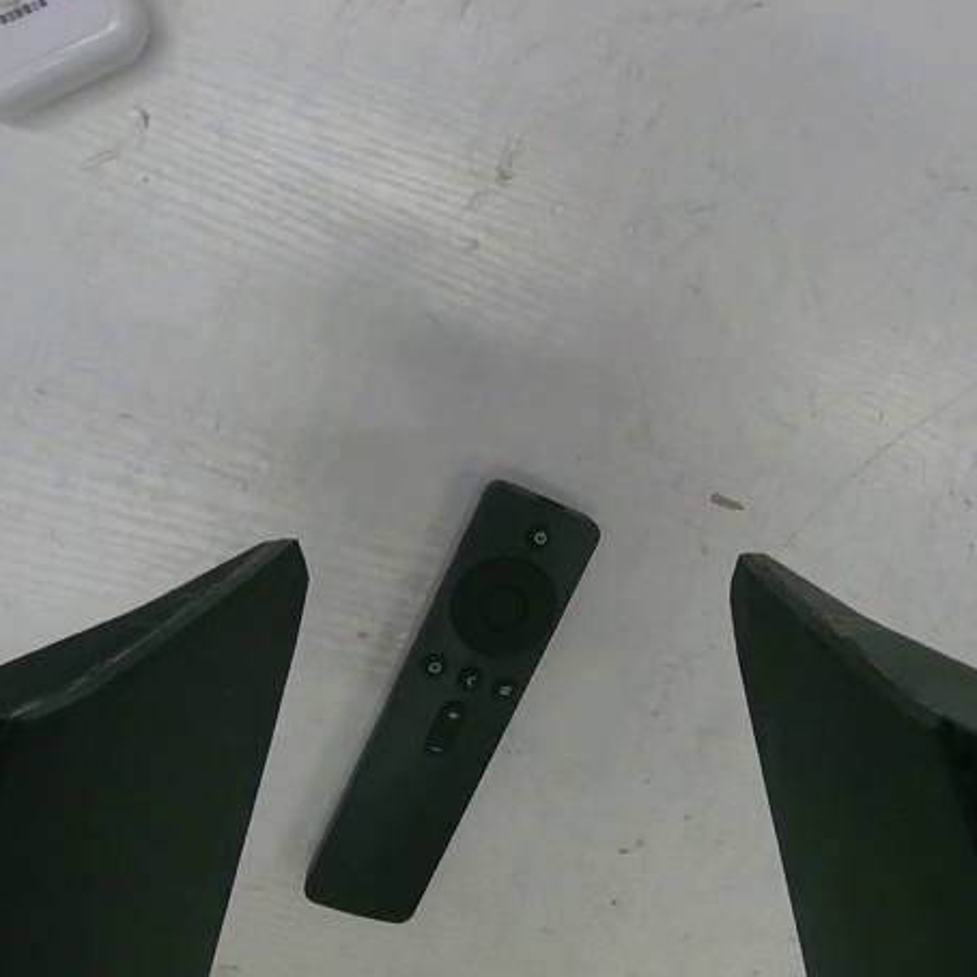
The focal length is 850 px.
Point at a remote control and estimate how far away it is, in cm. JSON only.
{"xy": [526, 551], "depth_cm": 25.5}
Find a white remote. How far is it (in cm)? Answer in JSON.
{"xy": [18, 24], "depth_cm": 19.3}
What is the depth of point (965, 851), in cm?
6.6
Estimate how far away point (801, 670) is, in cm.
10.9
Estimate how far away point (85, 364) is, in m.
0.231
